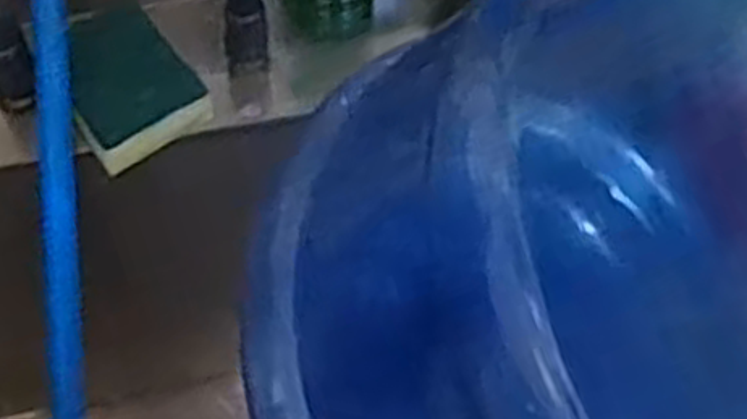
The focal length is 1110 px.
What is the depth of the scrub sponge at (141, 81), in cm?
70.6
